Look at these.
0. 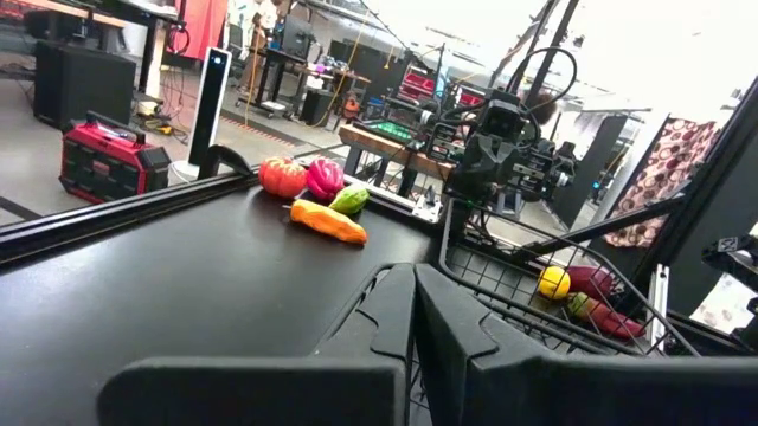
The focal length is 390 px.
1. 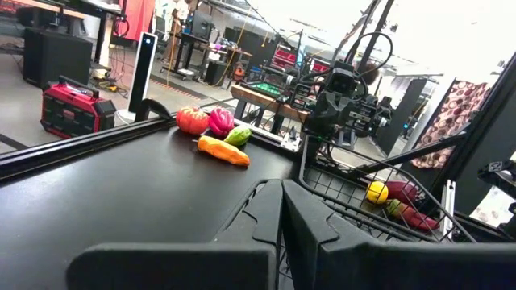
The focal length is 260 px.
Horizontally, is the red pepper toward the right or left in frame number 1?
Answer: right
